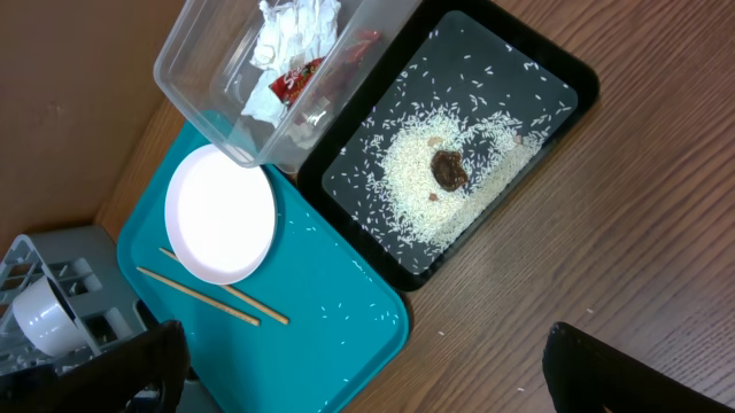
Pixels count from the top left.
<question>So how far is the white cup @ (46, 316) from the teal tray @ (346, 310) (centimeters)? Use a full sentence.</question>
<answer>As the crow flies, the white cup @ (46, 316) to the teal tray @ (346, 310) is 39.5 cm.</answer>
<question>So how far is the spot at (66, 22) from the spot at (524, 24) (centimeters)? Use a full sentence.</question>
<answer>As the crow flies, the spot at (66, 22) to the spot at (524, 24) is 48.4 cm.</answer>
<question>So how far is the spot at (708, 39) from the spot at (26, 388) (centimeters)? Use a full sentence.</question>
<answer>As the crow flies, the spot at (708, 39) to the spot at (26, 388) is 63.0 cm.</answer>
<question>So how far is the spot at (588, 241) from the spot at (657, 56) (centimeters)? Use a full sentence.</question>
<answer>As the crow flies, the spot at (588, 241) to the spot at (657, 56) is 17.5 cm.</answer>
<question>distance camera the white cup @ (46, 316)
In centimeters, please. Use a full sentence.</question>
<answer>The z-distance from the camera to the white cup @ (46, 316) is 48.2 cm.</answer>
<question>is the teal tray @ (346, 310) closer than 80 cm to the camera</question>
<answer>Yes.</answer>
